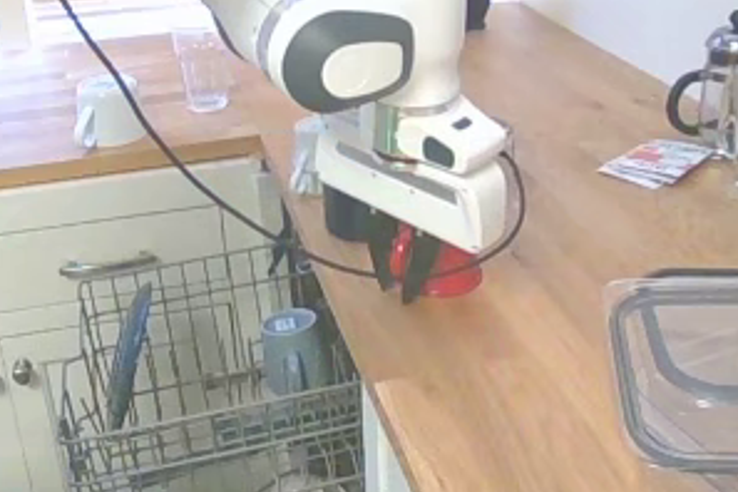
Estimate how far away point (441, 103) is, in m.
0.819
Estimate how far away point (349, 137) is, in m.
0.902
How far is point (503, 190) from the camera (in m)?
0.830
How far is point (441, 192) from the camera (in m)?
0.846
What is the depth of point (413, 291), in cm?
92.9
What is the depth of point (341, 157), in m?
0.920
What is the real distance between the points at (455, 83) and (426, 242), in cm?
15.7
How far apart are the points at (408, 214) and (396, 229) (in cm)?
4.7
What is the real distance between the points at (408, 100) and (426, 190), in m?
0.090
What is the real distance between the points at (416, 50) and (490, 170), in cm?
12.2
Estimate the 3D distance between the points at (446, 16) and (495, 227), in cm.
18.6
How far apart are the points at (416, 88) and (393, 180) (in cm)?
10.7
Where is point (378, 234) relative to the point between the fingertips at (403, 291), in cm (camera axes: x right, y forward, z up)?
-2.5, -2.0, 5.7
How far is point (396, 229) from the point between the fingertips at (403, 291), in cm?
6.8
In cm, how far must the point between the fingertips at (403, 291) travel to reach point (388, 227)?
7.5
